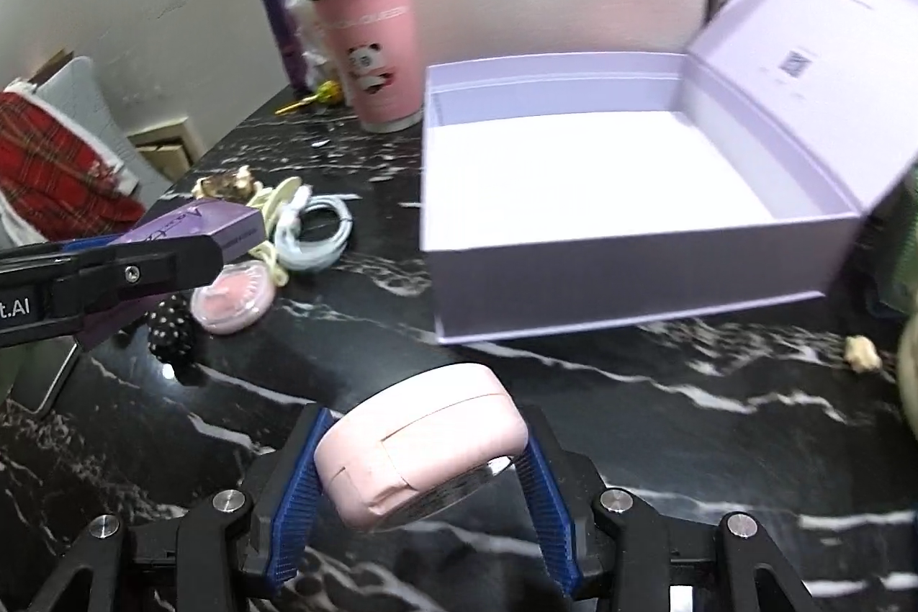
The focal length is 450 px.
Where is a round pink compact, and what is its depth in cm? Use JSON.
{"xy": [422, 446], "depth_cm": 7.8}
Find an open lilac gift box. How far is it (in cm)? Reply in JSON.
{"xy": [584, 179], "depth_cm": 27.2}
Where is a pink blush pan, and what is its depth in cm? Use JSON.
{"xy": [235, 294], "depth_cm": 24.6}
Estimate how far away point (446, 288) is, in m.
0.182
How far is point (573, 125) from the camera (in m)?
0.322
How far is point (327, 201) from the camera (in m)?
0.293
